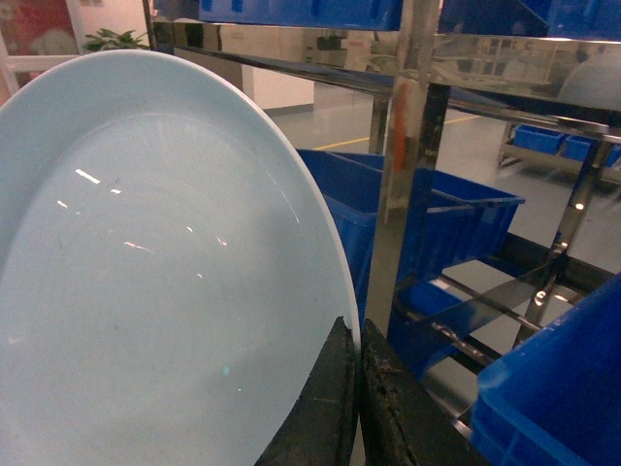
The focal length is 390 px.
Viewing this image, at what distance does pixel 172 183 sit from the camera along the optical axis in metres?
0.132

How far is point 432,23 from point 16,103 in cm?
29.8

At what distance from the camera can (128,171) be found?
0.138 metres

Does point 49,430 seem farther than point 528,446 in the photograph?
No

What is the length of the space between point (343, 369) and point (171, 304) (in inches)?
2.98

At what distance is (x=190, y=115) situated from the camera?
0.124 m

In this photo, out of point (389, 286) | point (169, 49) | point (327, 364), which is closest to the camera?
point (327, 364)

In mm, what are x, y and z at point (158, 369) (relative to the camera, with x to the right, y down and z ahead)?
(-54, 44, 133)

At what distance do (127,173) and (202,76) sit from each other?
51 millimetres

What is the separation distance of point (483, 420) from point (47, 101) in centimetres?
32.5

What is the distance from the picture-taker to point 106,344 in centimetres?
14.0

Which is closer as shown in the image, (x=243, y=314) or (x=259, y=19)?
(x=243, y=314)

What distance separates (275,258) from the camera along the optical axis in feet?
0.384

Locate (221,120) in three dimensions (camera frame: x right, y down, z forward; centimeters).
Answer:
(-2.9, -3.7, 11.8)

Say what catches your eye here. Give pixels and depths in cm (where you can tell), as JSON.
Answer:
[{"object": "shelf", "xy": [408, 146]}, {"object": "tray", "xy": [147, 292], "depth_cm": 13.4}]

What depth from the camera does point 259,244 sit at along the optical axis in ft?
0.391

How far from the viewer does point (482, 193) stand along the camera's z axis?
1122 mm

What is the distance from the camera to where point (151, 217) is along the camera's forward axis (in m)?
0.135
